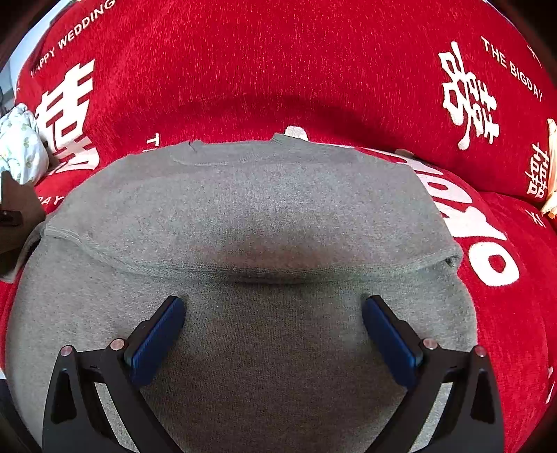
| line length pixel (x=338, y=260) to the small grey knit sweater located at (x=251, y=208) (cm) | 7.6 |
| camera range to the red sofa cover located at (x=278, y=70) (cm) | 21.1 |
| pixel (x=228, y=116) depth (cm) | 27.5 |
| camera-to-small grey knit sweater located at (x=251, y=208) distance (cm) | 16.2 |
| which farther pixel (x=338, y=260) or pixel (x=396, y=175) | pixel (x=396, y=175) |
| closer one (pixel (x=221, y=74), pixel (x=215, y=271)) | pixel (x=215, y=271) |
